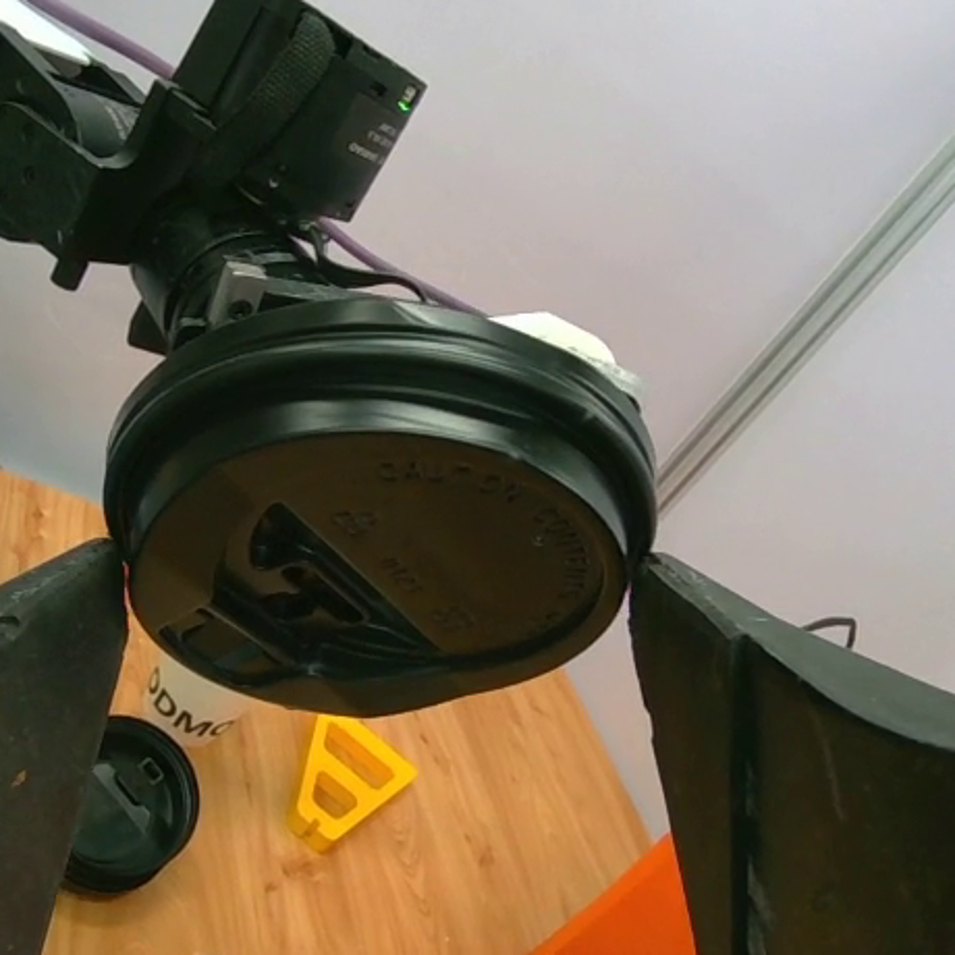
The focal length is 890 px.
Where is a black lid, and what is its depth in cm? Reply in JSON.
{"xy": [144, 794], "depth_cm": 51.0}
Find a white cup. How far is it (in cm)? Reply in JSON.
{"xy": [192, 706], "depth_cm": 59.4}
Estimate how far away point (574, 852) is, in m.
0.78
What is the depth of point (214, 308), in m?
0.22
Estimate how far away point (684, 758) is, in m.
0.12
